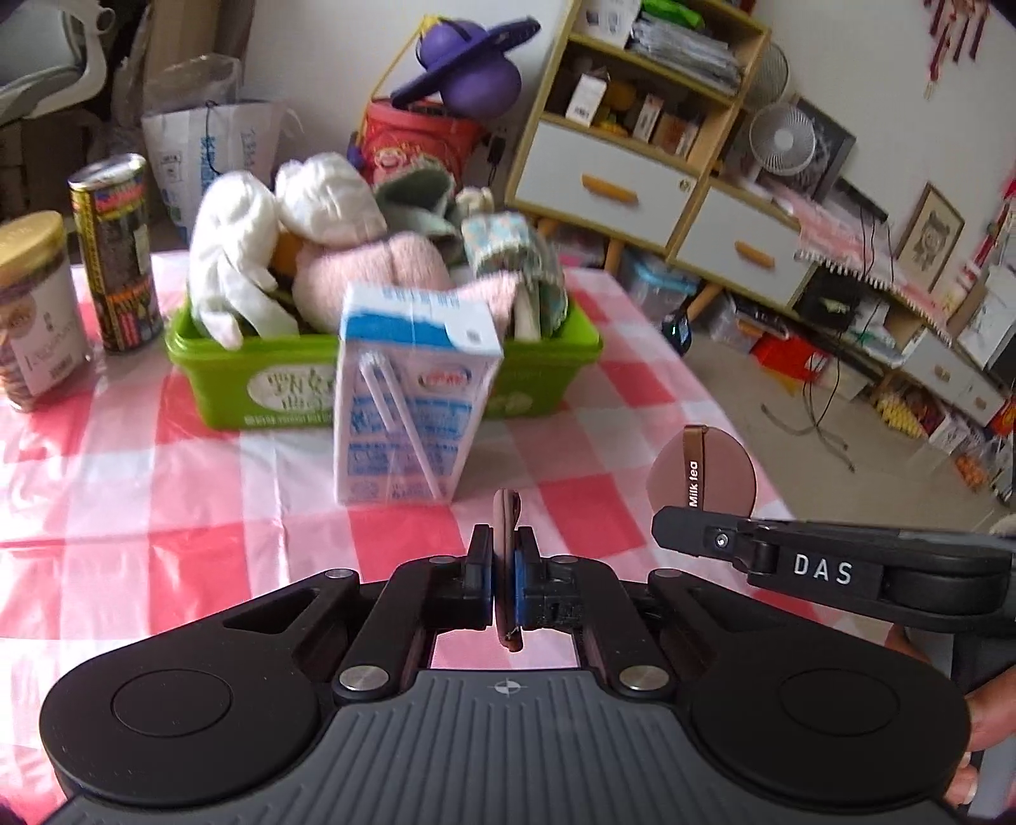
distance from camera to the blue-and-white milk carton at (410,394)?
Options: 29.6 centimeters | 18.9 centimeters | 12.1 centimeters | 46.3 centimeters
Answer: 18.9 centimeters
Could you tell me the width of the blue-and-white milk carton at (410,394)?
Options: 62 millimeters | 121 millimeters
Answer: 62 millimeters
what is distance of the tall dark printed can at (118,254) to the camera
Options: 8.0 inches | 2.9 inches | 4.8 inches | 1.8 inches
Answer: 8.0 inches
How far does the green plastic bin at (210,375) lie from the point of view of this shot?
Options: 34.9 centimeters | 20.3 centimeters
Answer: 20.3 centimeters
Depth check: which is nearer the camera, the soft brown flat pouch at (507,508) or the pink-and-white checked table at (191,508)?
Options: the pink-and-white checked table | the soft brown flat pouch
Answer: the soft brown flat pouch
